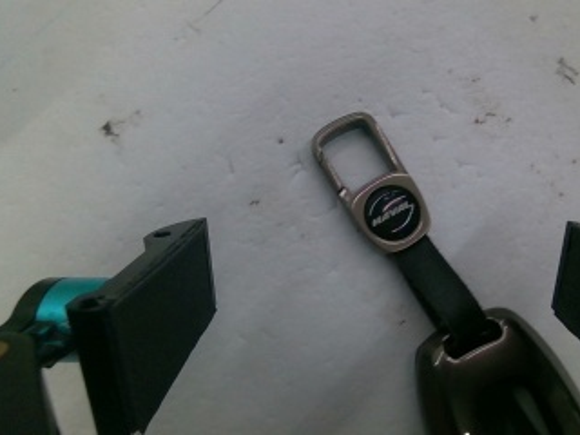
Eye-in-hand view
Prompt: Not the length, the width: how wide is the metal clasp at pixel [385, 205]?
Response: 2.1cm

Prompt: The metal clasp at pixel [385, 205] length?
Response: 4.3cm

